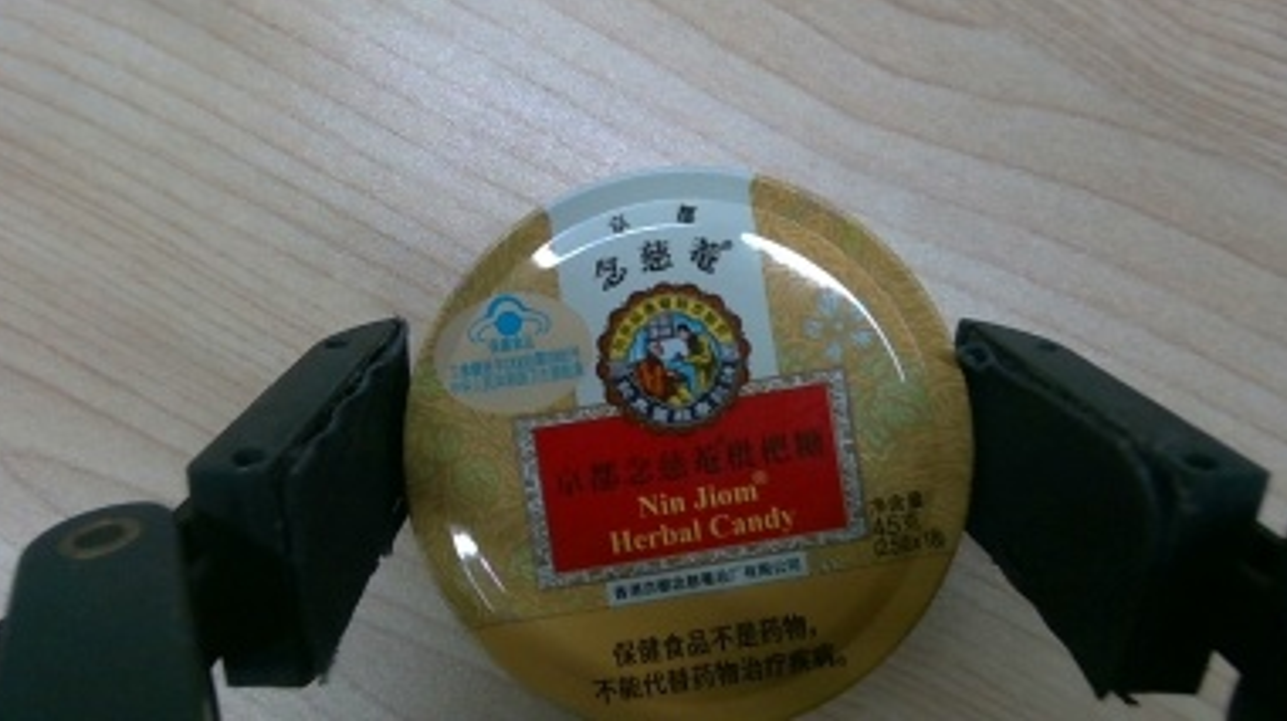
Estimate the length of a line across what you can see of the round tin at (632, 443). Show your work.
Actual span ≈ 6.0 cm
Edge pixels: (408, 443), (970, 443)
Apparent span = 970 - 408 = 562 px
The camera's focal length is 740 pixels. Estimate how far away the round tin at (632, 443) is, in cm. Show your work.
Distance from the camera = focal length × actual span / apparent span = 740 × 6.0 / 562 = 7.9 cm
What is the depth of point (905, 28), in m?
0.115
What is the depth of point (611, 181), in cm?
7.9
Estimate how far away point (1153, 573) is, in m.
0.062
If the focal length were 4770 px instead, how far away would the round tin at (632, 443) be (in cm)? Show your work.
Distance from the camera = focal length × actual span / apparent span = 4770 × 6.0 / 562 = 50.9 cm
